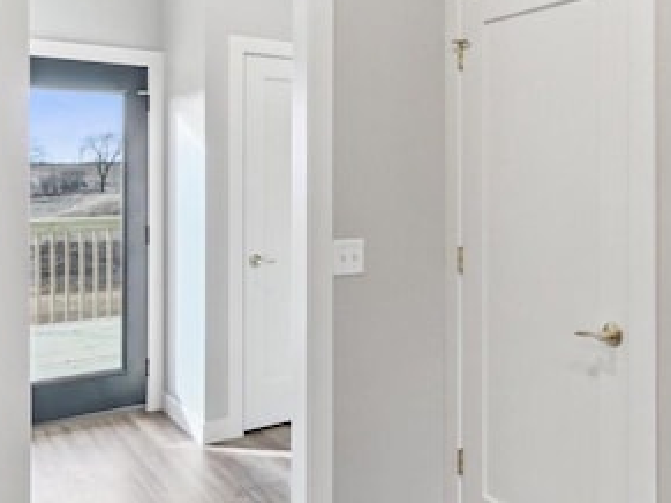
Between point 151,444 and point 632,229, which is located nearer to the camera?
point 632,229

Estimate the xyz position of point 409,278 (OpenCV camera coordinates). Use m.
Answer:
(0.28, 0.09, 2.75)

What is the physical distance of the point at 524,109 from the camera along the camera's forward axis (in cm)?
242

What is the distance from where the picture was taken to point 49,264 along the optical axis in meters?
4.61

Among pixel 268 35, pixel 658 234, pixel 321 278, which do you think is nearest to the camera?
pixel 658 234

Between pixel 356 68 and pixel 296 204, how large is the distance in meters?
0.51

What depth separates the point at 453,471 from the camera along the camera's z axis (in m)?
2.85

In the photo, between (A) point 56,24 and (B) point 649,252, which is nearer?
(B) point 649,252

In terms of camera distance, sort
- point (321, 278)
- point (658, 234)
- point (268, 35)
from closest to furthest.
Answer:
1. point (658, 234)
2. point (321, 278)
3. point (268, 35)

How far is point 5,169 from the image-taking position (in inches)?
81.3

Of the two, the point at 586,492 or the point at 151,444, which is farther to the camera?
the point at 151,444

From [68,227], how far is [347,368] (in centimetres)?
256

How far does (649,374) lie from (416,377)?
97cm

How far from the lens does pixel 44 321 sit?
464 cm

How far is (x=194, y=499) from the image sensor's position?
3523 millimetres

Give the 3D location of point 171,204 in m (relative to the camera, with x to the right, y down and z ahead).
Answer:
(-0.94, -0.29, 4.59)

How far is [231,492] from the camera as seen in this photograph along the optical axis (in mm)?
3586

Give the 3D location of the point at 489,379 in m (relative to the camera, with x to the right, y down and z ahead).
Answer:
(0.56, 0.45, 2.68)

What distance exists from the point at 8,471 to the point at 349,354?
1046 mm

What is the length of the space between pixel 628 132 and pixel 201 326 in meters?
2.76

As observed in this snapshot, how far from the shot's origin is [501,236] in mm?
2572

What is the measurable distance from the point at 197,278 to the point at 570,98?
8.46ft

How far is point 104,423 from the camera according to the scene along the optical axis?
4.64m
